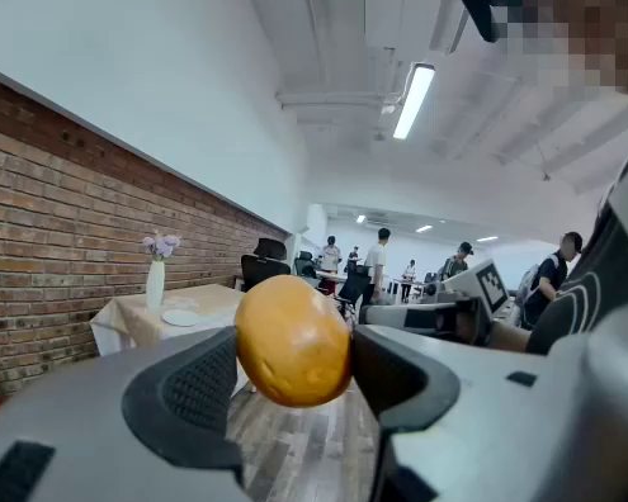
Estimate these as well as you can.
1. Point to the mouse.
can't see any mouse
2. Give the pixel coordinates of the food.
(292, 340)
